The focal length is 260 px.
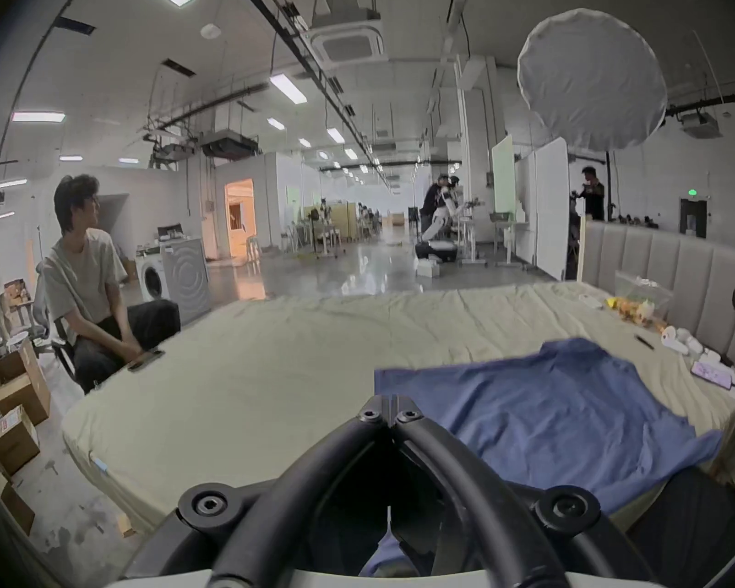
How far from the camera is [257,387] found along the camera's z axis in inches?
23.30

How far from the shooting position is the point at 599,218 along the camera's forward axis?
2961 millimetres

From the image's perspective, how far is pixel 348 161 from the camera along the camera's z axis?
7.10 m

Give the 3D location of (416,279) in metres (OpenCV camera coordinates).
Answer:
(0.659, -0.198, 3.434)

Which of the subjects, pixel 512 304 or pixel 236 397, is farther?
pixel 512 304

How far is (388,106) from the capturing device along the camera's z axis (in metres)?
6.55

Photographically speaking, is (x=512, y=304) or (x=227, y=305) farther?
(x=227, y=305)

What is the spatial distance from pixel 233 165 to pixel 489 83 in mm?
7268

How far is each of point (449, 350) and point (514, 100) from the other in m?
7.31

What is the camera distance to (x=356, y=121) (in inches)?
270.96

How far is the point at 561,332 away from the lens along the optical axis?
69.1 cm

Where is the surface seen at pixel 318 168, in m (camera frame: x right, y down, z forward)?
(-1.510, -3.745, 7.176)

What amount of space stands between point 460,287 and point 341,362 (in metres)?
2.47

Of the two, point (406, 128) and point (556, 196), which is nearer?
point (556, 196)

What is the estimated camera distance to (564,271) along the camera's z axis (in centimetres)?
245.5

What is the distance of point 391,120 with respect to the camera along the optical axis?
6.72 m

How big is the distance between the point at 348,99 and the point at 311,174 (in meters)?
2.71
